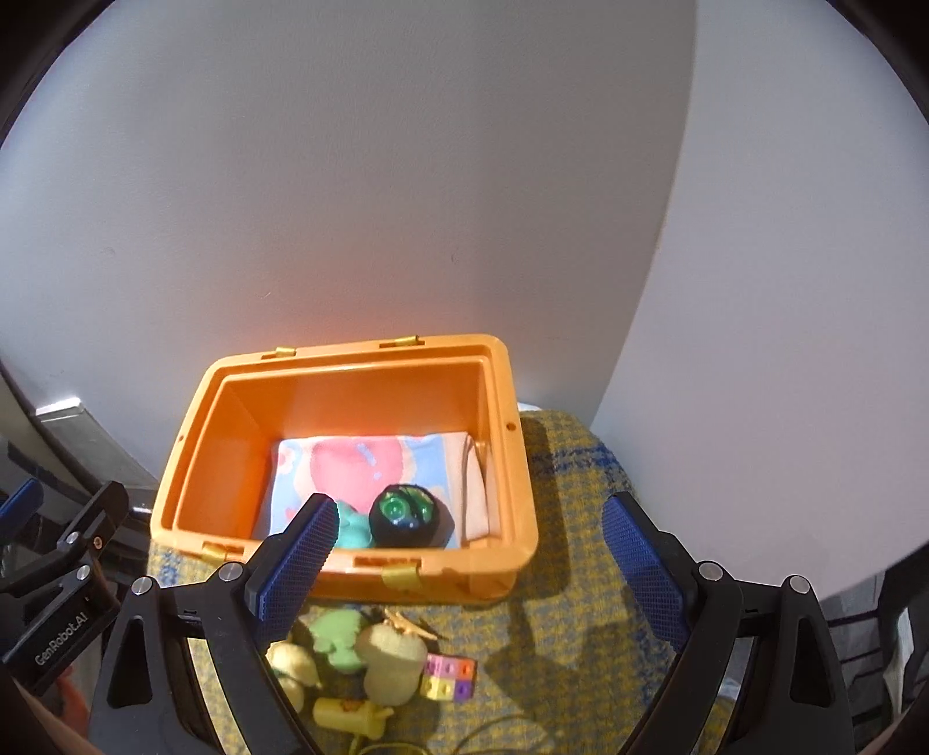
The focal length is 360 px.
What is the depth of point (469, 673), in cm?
24.9
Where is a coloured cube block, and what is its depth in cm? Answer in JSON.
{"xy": [450, 676], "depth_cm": 24.5}
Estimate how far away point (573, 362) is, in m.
0.443
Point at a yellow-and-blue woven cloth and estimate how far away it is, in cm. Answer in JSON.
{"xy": [574, 581], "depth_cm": 30.9}
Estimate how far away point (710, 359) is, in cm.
28.7
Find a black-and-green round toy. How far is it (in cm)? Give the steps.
Position in the image: (406, 513)
Opposite edges: (368, 516), (440, 516)
Apparent span = 440 - 368 = 72 px
Actual span ≈ 6.8 cm
Distance from the camera = focal length · actual span / apparent span = 360 · 6.8 / 72 = 34.0 cm
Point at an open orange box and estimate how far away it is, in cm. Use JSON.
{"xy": [192, 453], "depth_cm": 25.9}
